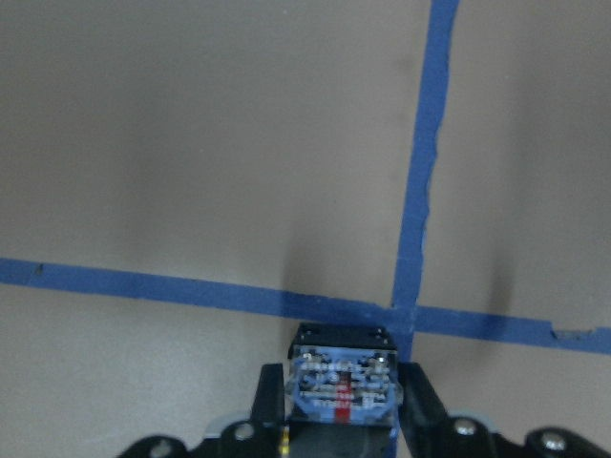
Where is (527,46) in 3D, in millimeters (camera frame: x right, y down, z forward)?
(79, -66, 157)

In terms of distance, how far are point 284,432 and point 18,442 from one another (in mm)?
115

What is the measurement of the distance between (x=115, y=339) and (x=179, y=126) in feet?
0.277

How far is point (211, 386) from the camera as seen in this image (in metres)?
0.169

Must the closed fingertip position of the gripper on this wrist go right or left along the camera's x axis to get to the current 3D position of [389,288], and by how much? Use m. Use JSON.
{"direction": "right", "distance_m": 0.019}

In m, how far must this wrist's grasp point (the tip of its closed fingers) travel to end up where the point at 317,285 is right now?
0.038

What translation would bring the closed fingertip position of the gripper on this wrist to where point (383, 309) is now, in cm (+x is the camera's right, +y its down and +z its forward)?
(1.6, -2.8, 0.4)

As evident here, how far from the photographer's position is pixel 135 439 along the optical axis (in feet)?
0.562

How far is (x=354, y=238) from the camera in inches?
6.44

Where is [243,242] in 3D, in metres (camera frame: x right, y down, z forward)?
(-0.023, 0.005, 0.165)

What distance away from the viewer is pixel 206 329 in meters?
0.168

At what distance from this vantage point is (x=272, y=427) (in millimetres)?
118

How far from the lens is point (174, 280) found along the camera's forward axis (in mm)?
167

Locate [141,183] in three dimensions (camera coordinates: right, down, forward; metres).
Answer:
(-0.062, -0.018, 0.166)

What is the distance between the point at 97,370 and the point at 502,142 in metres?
0.174

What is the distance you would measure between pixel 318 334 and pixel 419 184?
2.56 inches

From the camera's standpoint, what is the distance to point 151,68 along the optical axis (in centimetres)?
16.3

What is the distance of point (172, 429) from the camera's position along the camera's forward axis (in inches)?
6.71

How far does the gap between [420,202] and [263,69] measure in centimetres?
7.5

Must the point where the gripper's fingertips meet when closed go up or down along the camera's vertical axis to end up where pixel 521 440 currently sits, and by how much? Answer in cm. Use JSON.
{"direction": "down", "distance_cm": 2.1}

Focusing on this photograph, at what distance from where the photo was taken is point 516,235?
0.161 m

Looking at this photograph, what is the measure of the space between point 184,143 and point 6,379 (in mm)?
116
